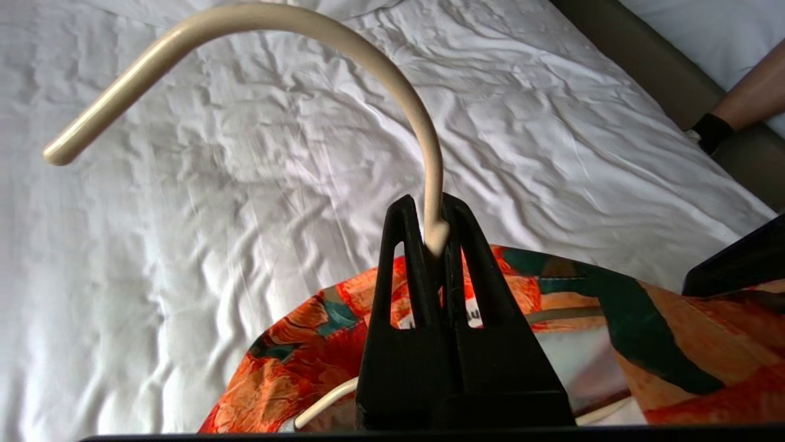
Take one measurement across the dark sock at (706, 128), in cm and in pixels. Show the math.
Actual span: about 7.8 cm
Opposite edges: (698, 120), (721, 143)
Span in pixels = sqrt((721 - 698)^2 + (143 - 120)^2) = 33 px
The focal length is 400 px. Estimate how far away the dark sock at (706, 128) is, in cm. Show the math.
Distance from the camera = focal length * actual span / span in pixels = 400 * 7.8 / 33 = 94.5 cm
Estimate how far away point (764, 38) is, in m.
0.95
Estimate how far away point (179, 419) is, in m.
0.40
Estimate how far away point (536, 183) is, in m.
0.57
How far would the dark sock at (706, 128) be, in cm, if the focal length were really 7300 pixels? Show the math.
Distance from the camera = focal length * actual span / span in pixels = 7300 * 7.8 / 33 = 1725.5 cm
